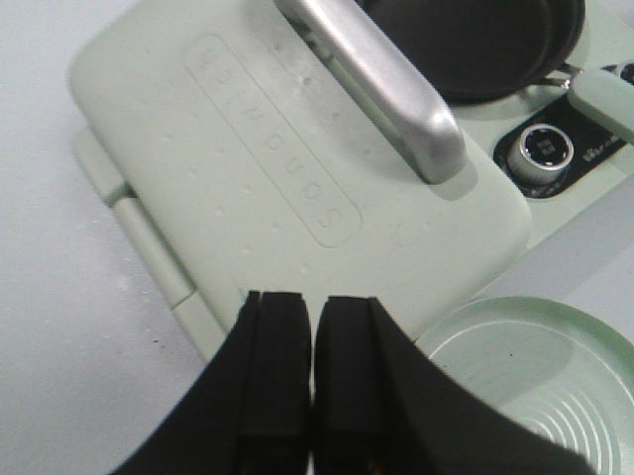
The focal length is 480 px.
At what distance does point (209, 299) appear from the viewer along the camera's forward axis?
0.258m

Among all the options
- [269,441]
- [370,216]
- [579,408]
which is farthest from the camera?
[579,408]

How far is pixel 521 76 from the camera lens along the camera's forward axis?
1.119 ft

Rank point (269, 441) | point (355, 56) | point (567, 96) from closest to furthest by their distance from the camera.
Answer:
point (269, 441) < point (355, 56) < point (567, 96)

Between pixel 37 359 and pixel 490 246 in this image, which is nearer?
pixel 490 246

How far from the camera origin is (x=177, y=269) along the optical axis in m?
0.280

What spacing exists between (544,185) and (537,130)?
35mm

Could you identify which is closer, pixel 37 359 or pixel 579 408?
pixel 579 408

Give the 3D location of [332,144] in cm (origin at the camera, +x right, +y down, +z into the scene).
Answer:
(0.8, -3.7, 25.7)

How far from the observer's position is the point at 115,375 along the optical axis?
333 millimetres

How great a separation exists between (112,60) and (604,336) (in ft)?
1.165

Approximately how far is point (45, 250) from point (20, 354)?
7.5 centimetres

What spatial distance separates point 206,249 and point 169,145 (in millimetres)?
65

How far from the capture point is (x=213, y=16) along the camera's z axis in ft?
0.944

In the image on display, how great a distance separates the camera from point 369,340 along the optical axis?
0.098 metres

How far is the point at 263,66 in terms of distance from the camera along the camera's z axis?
275 millimetres

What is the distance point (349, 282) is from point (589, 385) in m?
0.193

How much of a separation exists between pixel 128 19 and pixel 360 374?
0.953 feet

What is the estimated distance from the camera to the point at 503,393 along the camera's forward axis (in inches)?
12.50

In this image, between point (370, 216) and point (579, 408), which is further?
point (579, 408)

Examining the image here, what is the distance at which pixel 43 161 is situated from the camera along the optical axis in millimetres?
396

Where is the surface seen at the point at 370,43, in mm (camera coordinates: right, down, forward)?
(24, -80, 225)

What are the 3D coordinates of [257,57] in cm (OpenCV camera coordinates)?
(-3.5, -9.0, 27.7)
